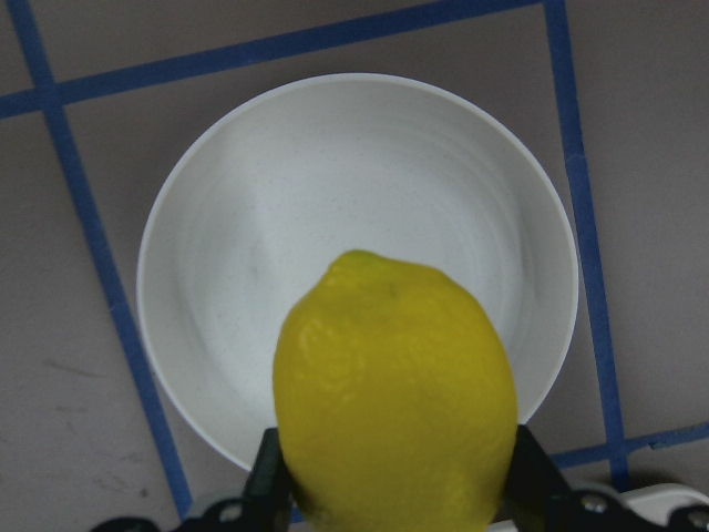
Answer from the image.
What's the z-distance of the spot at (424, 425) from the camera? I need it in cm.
Approximately 11.9 cm.
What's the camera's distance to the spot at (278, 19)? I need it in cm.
Approximately 22.9 cm.
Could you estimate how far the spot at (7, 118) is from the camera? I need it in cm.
Maybe 23.4 cm.
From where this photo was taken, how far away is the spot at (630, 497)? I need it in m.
Looks like 0.277 m.
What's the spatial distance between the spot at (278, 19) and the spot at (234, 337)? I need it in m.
Looks like 0.151 m.
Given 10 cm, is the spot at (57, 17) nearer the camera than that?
No
